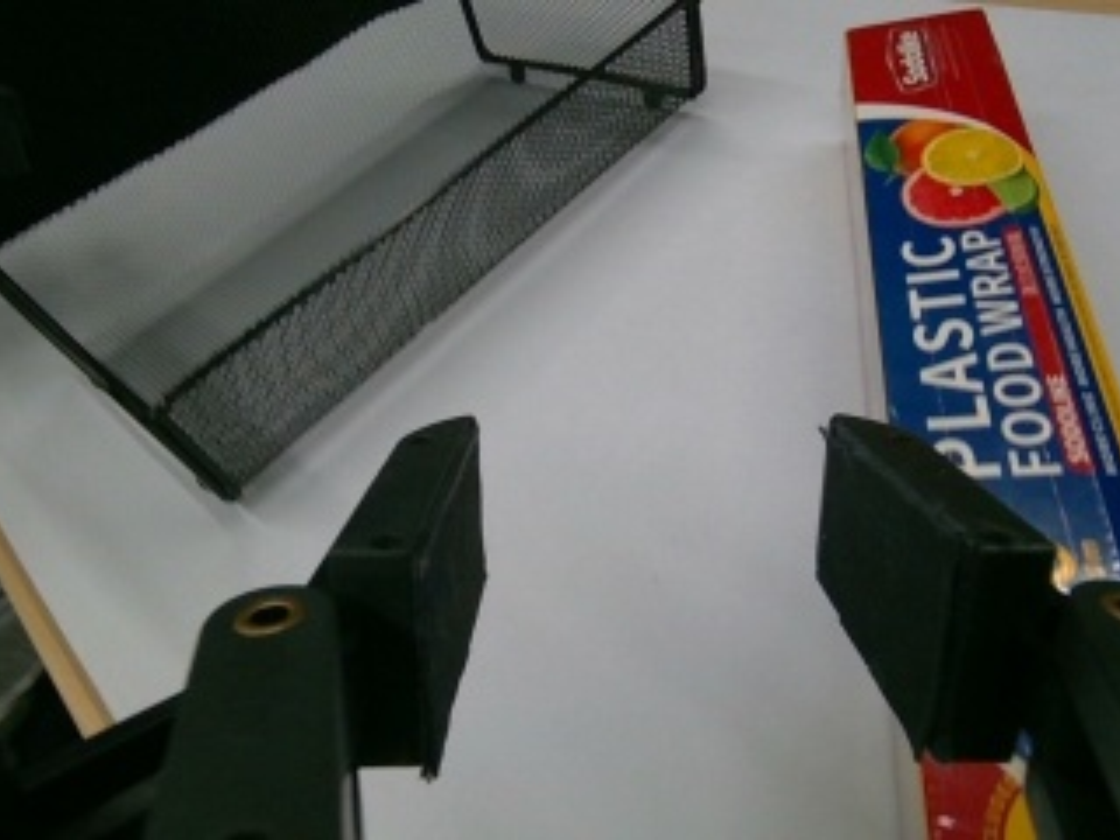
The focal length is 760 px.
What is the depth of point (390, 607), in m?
0.07
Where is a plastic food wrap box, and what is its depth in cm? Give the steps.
Location: (981, 337)
Edges: (880, 361), (1081, 290)
Apparent size = √((1081 − 880)² + (361 − 290)²) = 213 px
Real size ≈ 5.6 cm
Distance from the camera = focal length × real size ÷ apparent size = 760 × 5.6 ÷ 213 = 20.0 cm
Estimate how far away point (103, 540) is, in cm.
29.6
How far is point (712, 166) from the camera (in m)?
0.36
